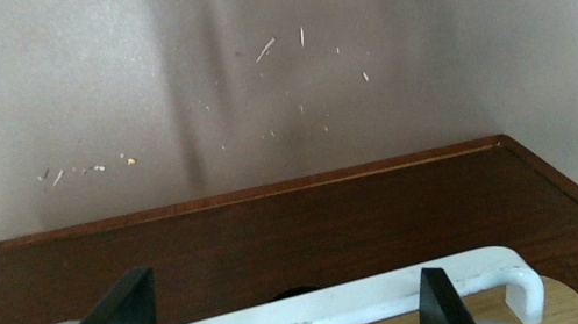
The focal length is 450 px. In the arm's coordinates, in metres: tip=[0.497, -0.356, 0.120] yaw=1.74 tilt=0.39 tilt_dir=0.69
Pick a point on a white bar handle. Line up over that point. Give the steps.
White bar handle: pixel (334, 315)
Going straight down, the gripper lands at: (285, 286)
Error right in the image ≈ 0.014 m
Error up in the image ≈ 0.000 m
Image right, in the arm's axes = (cos(yaw), sin(yaw)) = (cos(1.74), sin(1.74)) = (-0.168, 0.986)
Image up, in the arm's axes = (-sin(yaw), cos(yaw)) = (-0.986, -0.168)
Move = error right * image right + error up * image up = 0.014 * (-0.168, 0.986) + 0.000 * (-0.986, -0.168) = (-0.002, 0.014) m
Target = tip + move = (0.497, -0.356) + (-0.002, 0.014) = (0.495, -0.342) m
Length of the move = sqrt((-0.002)^2 + 0.014^2) = 0.014 m
Already lined up (within 0.02 m)? 0.014 < 0.02, so yes
